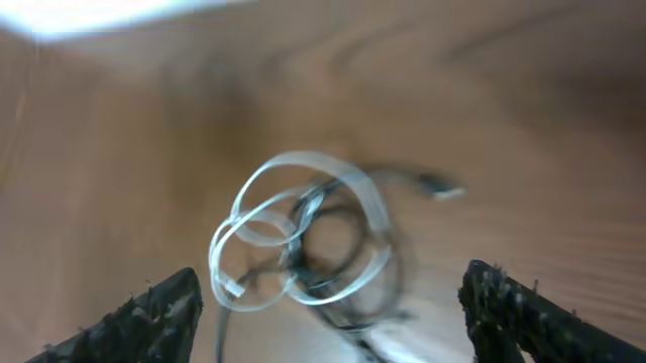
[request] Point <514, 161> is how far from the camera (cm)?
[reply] Point <514, 161> sits about 23.4 centimetres away.
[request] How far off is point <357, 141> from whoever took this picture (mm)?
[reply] 299 millimetres.
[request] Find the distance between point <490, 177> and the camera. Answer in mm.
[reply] It's roughly 241 millimetres from the lens.
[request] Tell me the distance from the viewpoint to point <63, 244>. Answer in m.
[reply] Around 0.545 metres.
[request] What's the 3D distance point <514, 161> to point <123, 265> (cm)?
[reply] I get 48.3 centimetres.
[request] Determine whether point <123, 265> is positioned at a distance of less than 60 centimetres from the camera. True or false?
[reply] true
